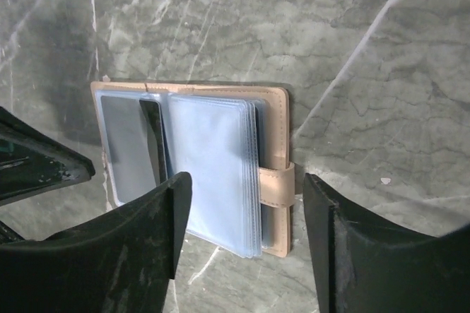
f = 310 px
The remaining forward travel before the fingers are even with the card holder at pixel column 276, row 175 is 0.011 metres.
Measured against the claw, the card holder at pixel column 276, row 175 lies right.
